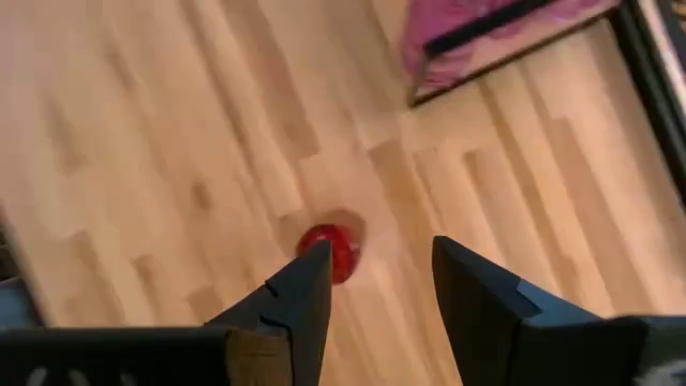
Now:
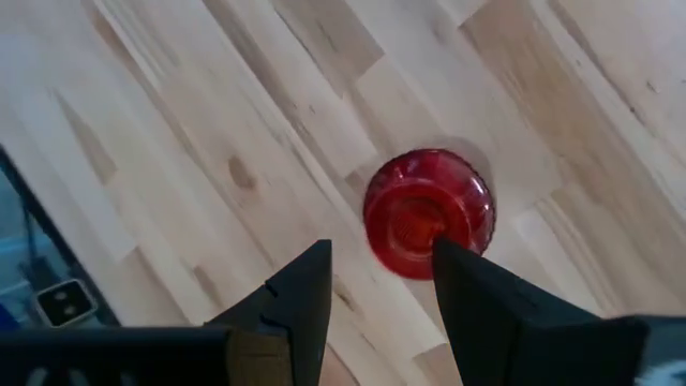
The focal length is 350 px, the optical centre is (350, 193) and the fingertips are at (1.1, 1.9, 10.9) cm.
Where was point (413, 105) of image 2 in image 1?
[331, 185]
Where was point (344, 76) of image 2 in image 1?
[294, 156]
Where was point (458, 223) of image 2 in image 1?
[343, 261]
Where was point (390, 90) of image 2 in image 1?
[320, 173]
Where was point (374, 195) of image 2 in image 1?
[307, 239]
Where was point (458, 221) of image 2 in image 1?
[343, 260]
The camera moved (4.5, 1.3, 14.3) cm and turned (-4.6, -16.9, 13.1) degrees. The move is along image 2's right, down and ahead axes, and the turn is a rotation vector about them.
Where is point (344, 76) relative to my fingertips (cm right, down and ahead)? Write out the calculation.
Same point in image 1: (294, 156)
Lens distortion: small
Without the rotation = (294, 156) rotated by (4.6, 16.9, -13.1) degrees = (387, 130)
Shift in y = 130 − 76 = 54 px
Pixels from centre = 130 − 193 = -63 px
Depth = (focal length × move down − pixels from centre × move ahead) ÷ shift = (350 × 1.3 − (-63) × 14.3) ÷ 54 = (455 − (-900.9)) ÷ 54 = 1355.9 ÷ 54 = 25.1 cm
Right of the camera = (x − centre x) × depth ÷ focal length = (344 − 350) × 25.1 ÷ 350 = -0.4 cm
Down from the camera = (y − centre y) × depth ÷ focal length = (76 − 193) × 25.1 ÷ 350 = -8.4 cm
From the fingertips = (right, down, depth) − fingertips = (-0.4, -8.4, 25.1) − (1.1, 1.9, 10.9) = (-1.5, -10.3, 14.2) cm
Between the fingers? no
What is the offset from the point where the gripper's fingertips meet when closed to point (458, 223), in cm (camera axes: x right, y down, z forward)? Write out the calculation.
Same point in image 1: (343, 261)
Lens distortion: small
Without the rotation = (343, 261) rotated by (4.6, 16.9, -13.1) degrees = (461, 222)
Shift in x = 461 − 458 = 3 px, too small to triangulate
Depth by eye ≈ 11.6 cm
Right of the camera = (x − centre x) × depth ÷ focal length = (458 − 350) × 11.6 ÷ 350 = 3.6 cm
Down from the camera = (y − centre y) × depth ÷ focal length = (223 − 193) × 11.6 ÷ 350 = 1.0 cm
From the fingertips = (right, down, depth) − fingertips = (3.6, 1.0, 11.6) − (1.1, 1.9, 10.9) = (2.5, -0.9, 0.7) cm
Between the fingers? maybe
